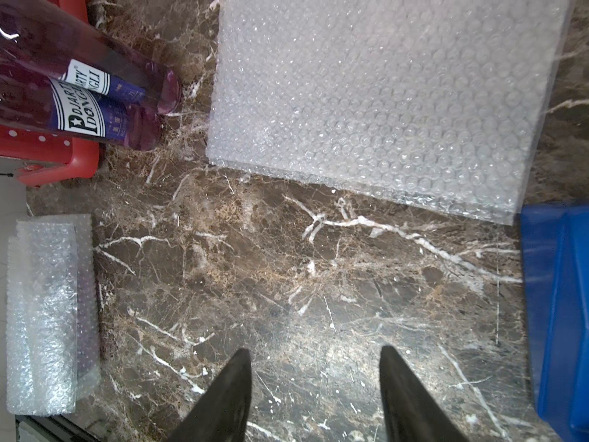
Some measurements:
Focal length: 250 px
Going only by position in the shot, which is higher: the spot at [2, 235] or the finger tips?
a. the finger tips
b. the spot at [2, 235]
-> b
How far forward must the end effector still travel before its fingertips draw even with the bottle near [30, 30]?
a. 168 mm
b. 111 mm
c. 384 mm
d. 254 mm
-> a
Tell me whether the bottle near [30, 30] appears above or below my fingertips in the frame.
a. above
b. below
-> a
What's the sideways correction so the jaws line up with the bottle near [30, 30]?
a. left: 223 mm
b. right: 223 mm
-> a
